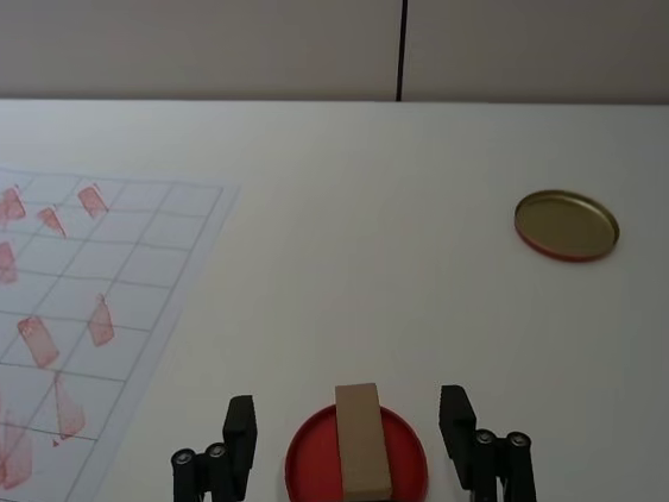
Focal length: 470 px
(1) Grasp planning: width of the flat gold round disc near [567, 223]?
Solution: Approximately 2.7 inches.
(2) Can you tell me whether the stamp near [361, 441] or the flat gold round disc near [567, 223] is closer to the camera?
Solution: The stamp is the nearer one.
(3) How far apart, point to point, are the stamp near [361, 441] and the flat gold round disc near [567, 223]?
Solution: Somewhere around 8.7 inches.
